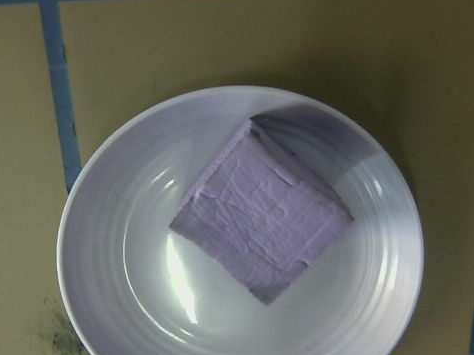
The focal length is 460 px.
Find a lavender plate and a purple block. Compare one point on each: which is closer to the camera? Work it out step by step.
Lavender plate: at (121, 274), depth ≈ 27.5 cm
Purple block: at (261, 215), depth ≈ 21.4 cm
Comparison: 21.4 < 27.5
Closer: purple block
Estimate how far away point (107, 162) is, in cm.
23.7
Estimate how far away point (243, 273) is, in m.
0.223
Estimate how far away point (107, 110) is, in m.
0.252
